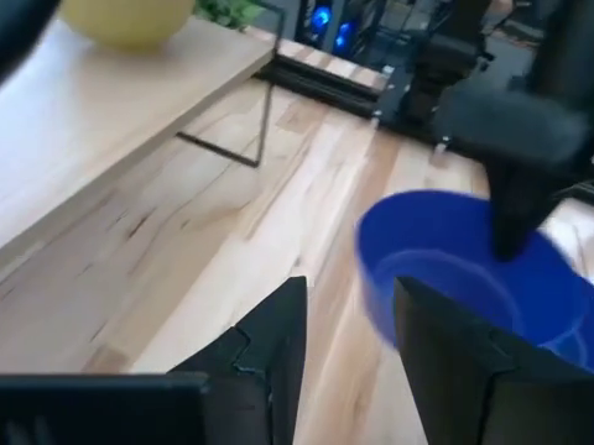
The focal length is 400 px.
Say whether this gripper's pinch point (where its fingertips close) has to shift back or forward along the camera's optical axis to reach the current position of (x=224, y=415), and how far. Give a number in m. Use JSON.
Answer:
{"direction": "back", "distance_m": 0.069}

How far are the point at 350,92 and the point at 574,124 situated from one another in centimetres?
50.9

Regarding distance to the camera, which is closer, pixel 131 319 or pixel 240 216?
pixel 131 319

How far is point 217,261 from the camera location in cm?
38.7

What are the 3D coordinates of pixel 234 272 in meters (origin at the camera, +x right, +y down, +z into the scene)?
(-0.058, 0.047, 0.381)

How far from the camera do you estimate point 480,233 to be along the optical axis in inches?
10.05

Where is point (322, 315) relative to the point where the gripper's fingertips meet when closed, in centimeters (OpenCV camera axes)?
(0.8, 6.5, 25.7)

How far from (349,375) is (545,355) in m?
0.287

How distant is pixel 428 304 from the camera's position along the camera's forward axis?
0.084 meters

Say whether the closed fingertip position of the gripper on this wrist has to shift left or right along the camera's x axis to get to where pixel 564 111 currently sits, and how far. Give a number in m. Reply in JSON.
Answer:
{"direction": "right", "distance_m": 0.107}

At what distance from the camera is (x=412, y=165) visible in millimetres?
567

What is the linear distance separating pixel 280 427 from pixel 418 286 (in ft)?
0.155

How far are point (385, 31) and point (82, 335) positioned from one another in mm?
2919

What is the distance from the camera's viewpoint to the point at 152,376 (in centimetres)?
3.6

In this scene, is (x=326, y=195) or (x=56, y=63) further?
(x=326, y=195)

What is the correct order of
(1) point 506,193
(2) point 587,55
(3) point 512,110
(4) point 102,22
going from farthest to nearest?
1. (4) point 102,22
2. (1) point 506,193
3. (2) point 587,55
4. (3) point 512,110

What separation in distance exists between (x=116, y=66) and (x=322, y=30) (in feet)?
7.565

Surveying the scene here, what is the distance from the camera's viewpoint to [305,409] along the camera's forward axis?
0.988ft

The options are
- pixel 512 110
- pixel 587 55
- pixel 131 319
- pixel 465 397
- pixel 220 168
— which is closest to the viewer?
pixel 465 397

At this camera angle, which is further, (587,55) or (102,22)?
(102,22)

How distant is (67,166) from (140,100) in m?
0.080

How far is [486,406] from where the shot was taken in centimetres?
5.9

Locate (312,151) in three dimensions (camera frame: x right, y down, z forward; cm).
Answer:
(2.2, -9.6, 54.3)

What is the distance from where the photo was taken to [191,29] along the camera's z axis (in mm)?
381

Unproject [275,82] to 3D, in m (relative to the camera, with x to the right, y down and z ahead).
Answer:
(-0.034, -0.227, 0.652)

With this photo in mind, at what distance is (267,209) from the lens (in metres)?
0.449

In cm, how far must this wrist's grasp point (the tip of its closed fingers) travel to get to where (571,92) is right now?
17.3
